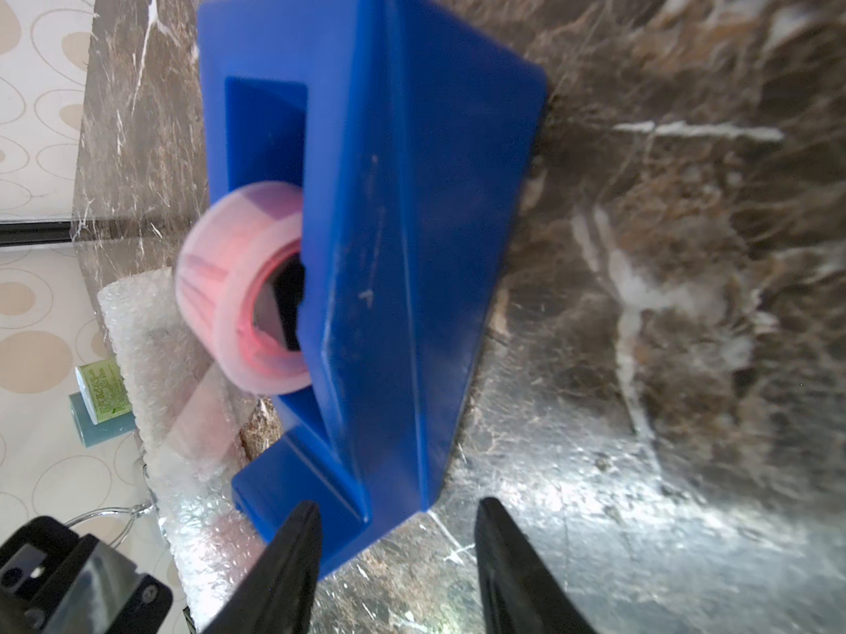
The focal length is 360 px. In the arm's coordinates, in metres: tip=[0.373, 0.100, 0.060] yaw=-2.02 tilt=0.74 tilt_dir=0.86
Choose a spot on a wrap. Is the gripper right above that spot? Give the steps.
Wrap: pixel (151, 329)
Where the gripper would land: (491, 432)
Error right in the picture ≈ -0.250 m
Error up in the picture ≈ -0.008 m (measured in the arm's xy plane; from this camera angle, the point appears above the landing spot)
Picture right, in the arm's axes = (cos(yaw), sin(yaw)) = (cos(-2.02), sin(-2.02)) = (-0.434, -0.901)
Picture up, in the arm's axes = (-sin(yaw), cos(yaw)) = (0.901, -0.434)
Move = error right × picture right + error up × picture up = -0.250 × (-0.434, -0.901) + (-0.008) × (0.901, -0.434) = (0.101, 0.229) m
Goal = tip + move = (0.373, 0.100) + (0.101, 0.229) = (0.474, 0.329) m
Distance to move = √(0.101² + 0.229²) = 0.250 m
Lined up (within 0.02 m)? 0.250 ≥ 0.02, so no
